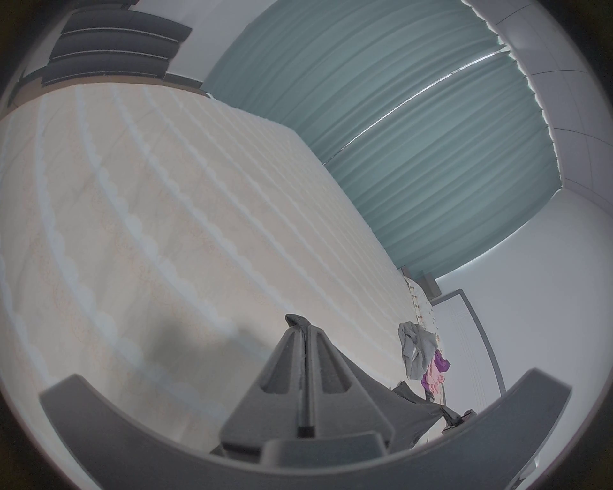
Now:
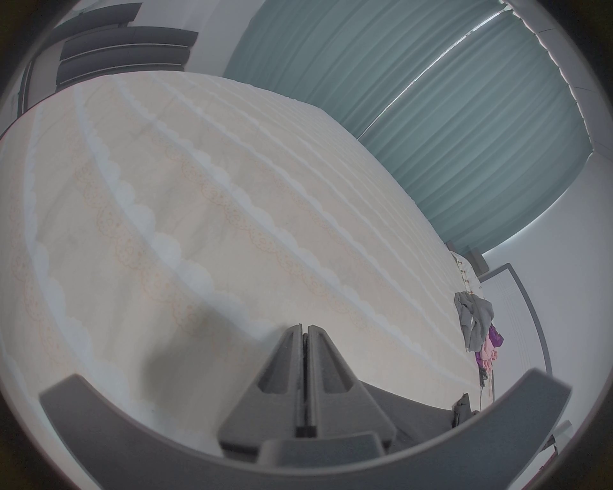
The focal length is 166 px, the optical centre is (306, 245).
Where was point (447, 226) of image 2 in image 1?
[404, 252]
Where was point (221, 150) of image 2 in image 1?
[156, 210]
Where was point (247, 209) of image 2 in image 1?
[173, 283]
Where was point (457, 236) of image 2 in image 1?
[412, 261]
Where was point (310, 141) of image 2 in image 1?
[262, 180]
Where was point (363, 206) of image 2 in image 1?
[304, 254]
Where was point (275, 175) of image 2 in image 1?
[208, 236]
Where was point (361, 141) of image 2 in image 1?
[327, 166]
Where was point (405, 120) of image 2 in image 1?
[375, 149]
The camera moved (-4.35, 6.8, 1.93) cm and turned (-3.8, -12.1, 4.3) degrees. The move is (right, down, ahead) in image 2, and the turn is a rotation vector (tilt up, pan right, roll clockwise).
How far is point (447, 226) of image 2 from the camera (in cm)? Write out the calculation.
Match in image 1: (404, 252)
Lens distortion: too large to triangulate
Depth by eye ≈ 131.5 cm
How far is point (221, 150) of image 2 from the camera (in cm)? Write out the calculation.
Match in image 1: (156, 210)
Lens distortion: too large to triangulate
Depth by eye ≈ 15.8 cm
